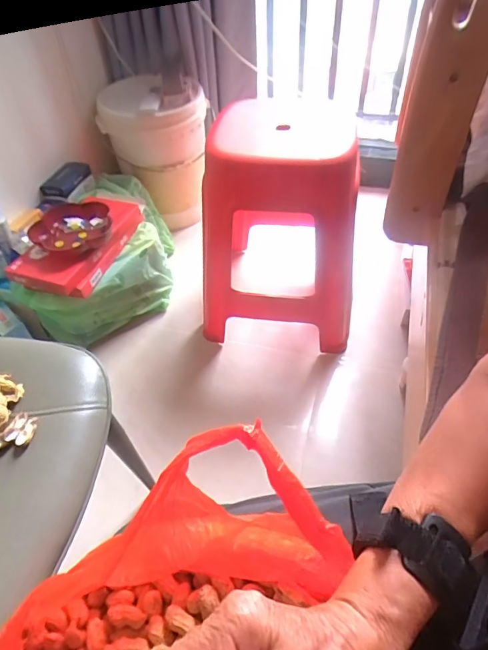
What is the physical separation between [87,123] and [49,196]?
0.25m

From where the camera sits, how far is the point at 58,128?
1.13 metres

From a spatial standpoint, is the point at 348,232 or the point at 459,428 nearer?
the point at 459,428

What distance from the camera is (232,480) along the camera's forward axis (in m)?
0.83

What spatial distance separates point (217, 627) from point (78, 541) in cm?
70.6

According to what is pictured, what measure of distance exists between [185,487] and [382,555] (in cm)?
14.6

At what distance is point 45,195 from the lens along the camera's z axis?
3.710 feet

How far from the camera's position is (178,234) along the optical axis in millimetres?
1374

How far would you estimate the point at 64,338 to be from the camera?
1095mm

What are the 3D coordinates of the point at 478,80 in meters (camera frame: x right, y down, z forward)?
(0.368, -0.383, 0.681)

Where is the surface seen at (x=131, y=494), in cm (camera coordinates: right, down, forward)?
(-21.8, 32.9, 84.2)

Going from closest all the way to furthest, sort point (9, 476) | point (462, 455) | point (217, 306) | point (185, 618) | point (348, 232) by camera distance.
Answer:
point (462, 455), point (185, 618), point (9, 476), point (348, 232), point (217, 306)

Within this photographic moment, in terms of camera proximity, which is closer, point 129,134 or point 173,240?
point 129,134

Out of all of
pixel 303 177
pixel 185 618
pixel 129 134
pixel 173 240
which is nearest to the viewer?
pixel 185 618

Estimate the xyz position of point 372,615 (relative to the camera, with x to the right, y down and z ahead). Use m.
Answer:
(0.064, 0.145, 0.216)

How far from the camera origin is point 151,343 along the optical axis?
1.13 metres

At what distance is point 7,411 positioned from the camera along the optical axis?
45.8cm

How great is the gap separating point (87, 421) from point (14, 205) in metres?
0.81

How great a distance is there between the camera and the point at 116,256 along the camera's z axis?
40.58 inches

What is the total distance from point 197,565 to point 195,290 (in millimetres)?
911

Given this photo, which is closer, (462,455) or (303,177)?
(462,455)

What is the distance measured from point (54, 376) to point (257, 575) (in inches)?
12.72

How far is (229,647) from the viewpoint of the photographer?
192 millimetres
